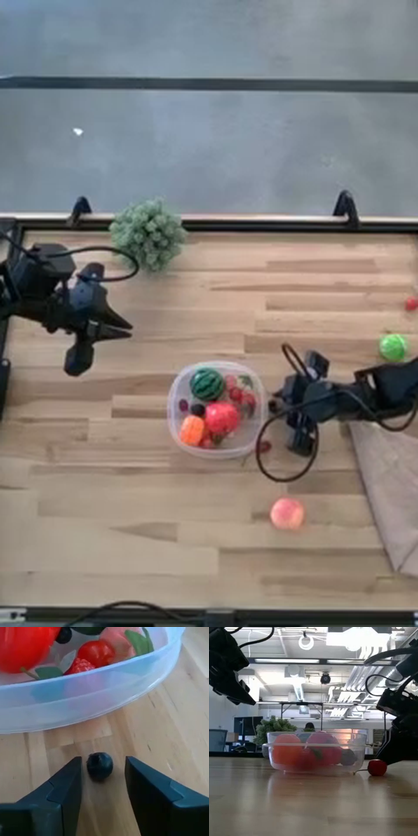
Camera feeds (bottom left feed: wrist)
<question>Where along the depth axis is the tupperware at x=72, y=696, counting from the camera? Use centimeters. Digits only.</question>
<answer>8.2</answer>
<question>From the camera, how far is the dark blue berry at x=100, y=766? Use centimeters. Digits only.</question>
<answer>10.6</answer>
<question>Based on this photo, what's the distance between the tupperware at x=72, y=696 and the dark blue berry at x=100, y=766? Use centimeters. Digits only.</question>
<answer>4.4</answer>
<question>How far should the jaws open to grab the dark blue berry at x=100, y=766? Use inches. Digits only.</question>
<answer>0.6</answer>
